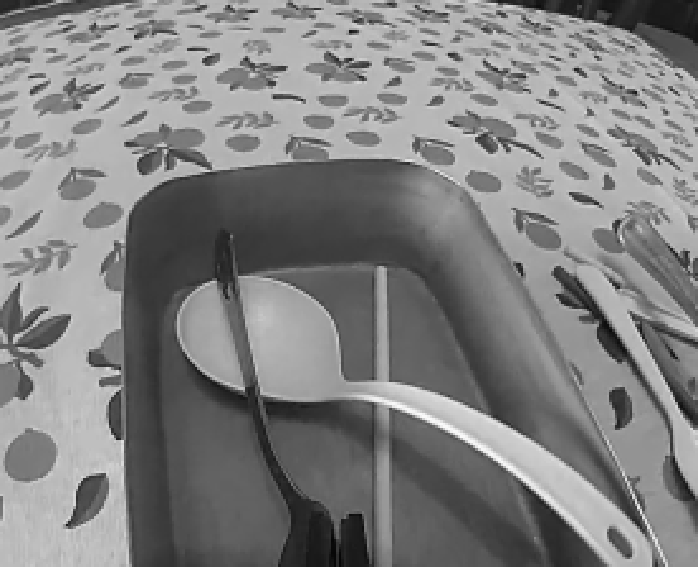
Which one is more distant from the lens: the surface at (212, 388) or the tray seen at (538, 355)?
The surface at (212, 388)
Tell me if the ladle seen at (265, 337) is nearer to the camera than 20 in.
Yes
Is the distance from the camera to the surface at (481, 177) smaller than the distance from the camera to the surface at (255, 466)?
No
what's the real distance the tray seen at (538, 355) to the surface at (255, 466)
3.8 in
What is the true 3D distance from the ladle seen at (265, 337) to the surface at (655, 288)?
8.2 in
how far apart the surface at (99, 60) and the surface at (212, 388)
14.6 in
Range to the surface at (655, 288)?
10.7 in
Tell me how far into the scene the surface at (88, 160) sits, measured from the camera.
12.0 in
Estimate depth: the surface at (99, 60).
16.8 in
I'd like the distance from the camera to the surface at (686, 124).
18.4 in
